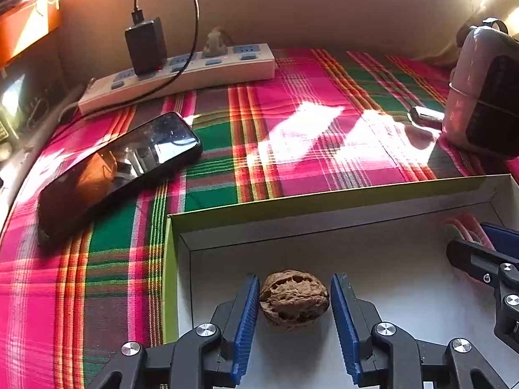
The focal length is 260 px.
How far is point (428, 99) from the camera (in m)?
0.282
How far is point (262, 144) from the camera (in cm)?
19.6
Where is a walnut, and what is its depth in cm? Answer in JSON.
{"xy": [293, 297], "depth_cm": 10.1}
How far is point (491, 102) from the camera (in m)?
0.161
